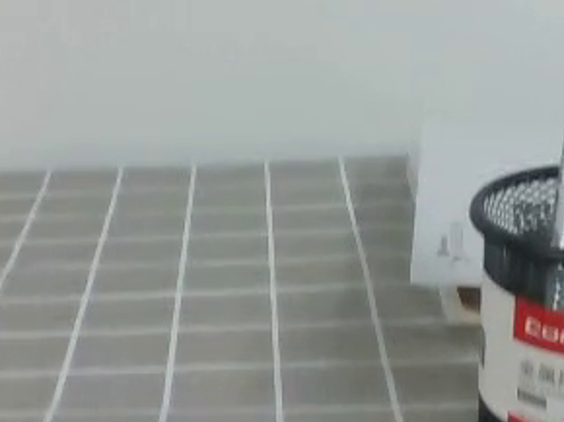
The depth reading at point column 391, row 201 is seventy-two centimetres.
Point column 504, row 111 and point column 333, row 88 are eleven centimetres apart.
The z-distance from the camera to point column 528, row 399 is forty-three centimetres.
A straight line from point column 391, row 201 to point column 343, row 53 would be eleven centimetres long.
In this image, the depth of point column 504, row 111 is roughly seventy-nine centimetres.
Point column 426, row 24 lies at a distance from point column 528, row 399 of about thirty-nine centimetres.
